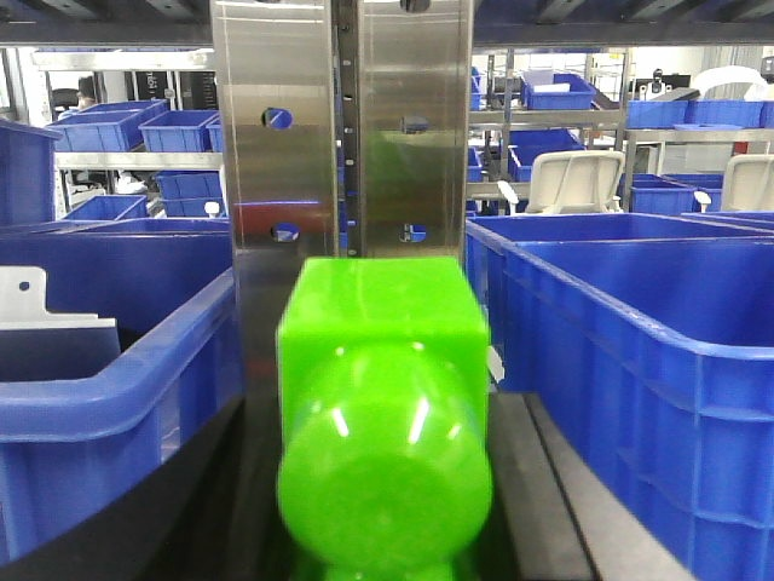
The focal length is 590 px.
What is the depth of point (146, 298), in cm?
66.6
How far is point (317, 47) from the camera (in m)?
0.235
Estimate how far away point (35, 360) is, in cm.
22.3
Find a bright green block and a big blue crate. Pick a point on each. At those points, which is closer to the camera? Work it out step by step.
Bright green block: at (385, 478), depth ≈ 7.7 cm
Big blue crate: at (81, 441), depth ≈ 19.5 cm
Compare the depths: 7.7 < 19.5
Closer to the camera: bright green block
